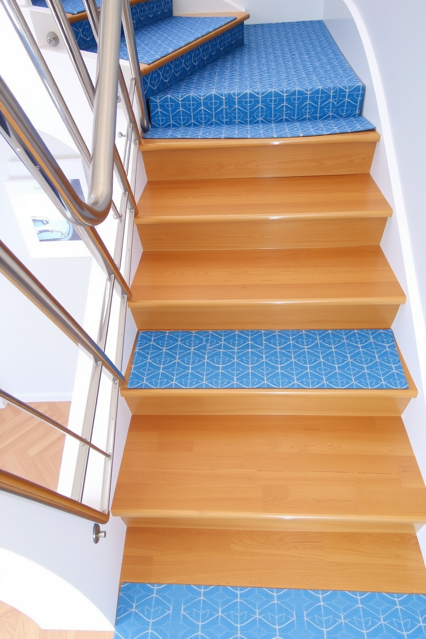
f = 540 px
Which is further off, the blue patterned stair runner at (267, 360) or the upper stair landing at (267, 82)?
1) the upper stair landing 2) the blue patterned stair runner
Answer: 1
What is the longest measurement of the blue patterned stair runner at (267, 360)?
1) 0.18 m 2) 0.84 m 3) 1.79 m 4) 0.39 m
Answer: 2
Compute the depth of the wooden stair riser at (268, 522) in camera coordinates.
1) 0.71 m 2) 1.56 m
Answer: 2
